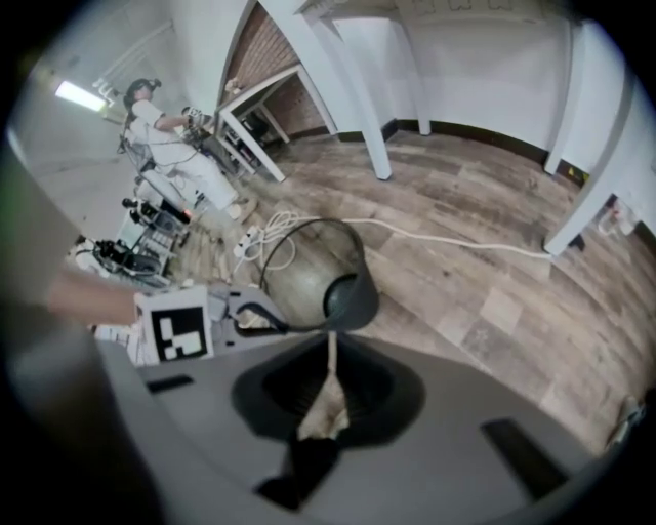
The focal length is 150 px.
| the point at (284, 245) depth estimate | 0.795 m. |
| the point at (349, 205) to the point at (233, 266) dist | 0.870 m. |
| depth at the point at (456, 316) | 0.337 m. |
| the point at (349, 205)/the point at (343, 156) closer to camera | The point at (349, 205). |
